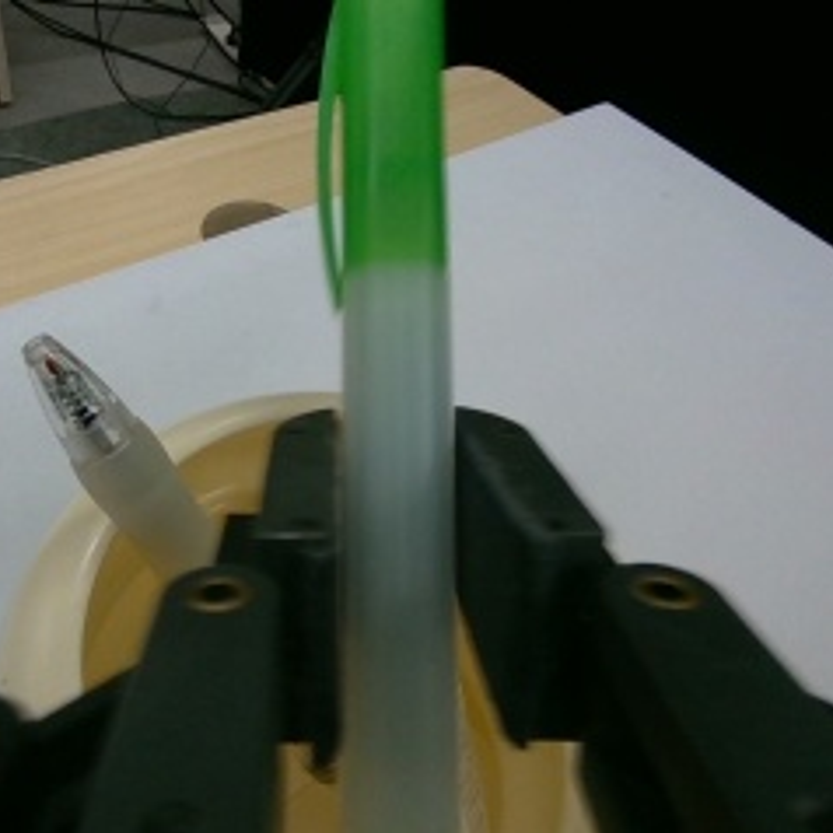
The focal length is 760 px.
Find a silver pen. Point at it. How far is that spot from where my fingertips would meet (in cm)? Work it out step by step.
Where the fingertips would meet: pixel (396, 471), depth ≈ 11.4 cm
Silver pen: pixel (127, 477), depth ≈ 10.0 cm
Forward = object depth - fingertip depth = 10.0 - 11.4 = -1.4 cm
Right of the fingertips ≈ -3.6 cm
Down from the fingertips ≈ 0.0 cm
Distance = √(forward² + right² + down²) = √((-1.4)² + (-3.6)² + 0.0²) = 3.9 cm
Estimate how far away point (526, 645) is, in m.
0.076
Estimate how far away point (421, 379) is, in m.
0.095
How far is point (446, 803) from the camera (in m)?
0.088
